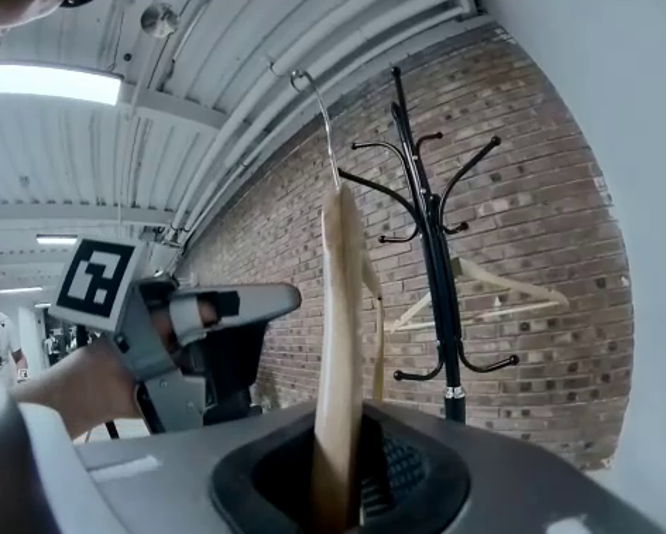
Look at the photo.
**Question:** Find the depth of the rack near 438,249. I need it in mm. A rough figure will do.
**Answer:** 428 mm.

**Question:** Distance between the rack near 438,249 and point 453,215 please
I need it in mm. A rough figure will do.
**Answer:** 462 mm.

**Question:** Point 352,136 is how far from the camera? I need it in mm. A rough figure will do.
**Answer:** 1140 mm.

**Question:** How far is point 179,322 from where the picture was taken? I need it in mm. A rough figure will do.
**Answer:** 130 mm.

**Question:** By how much does the camera's distance to point 368,178 exceed its distance to point 450,122? I need it in mm. A rough figure will do.
**Answer:** 264 mm.

